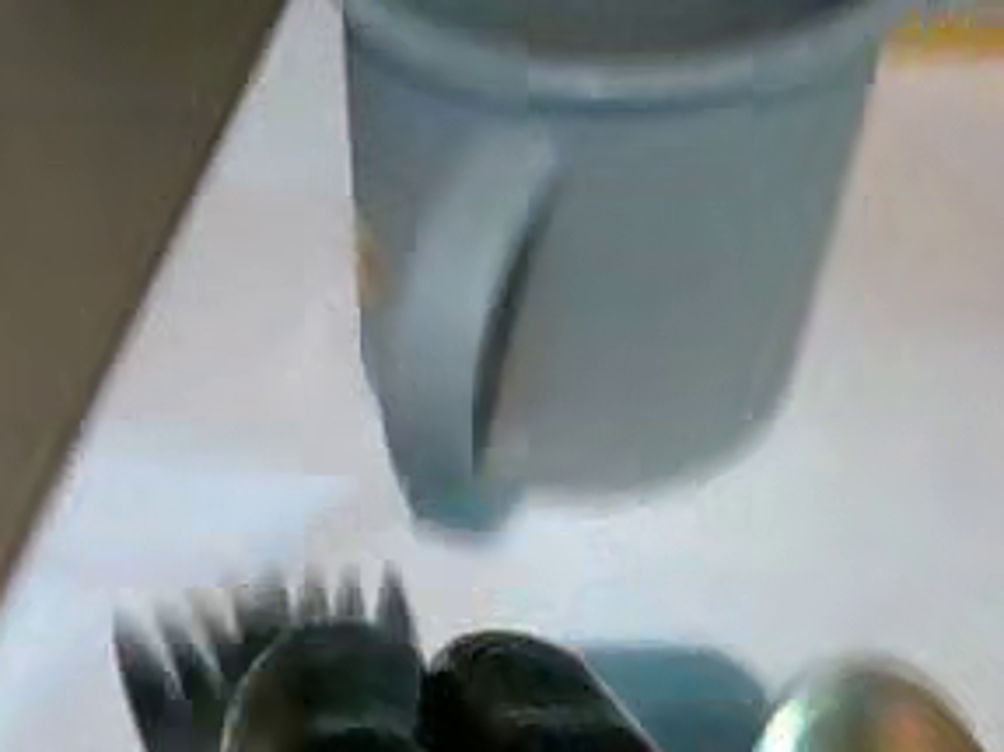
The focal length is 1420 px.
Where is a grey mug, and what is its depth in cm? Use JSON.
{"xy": [606, 204], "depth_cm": 17.7}
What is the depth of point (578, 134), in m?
0.172
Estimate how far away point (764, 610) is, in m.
0.220
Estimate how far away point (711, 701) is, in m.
0.209
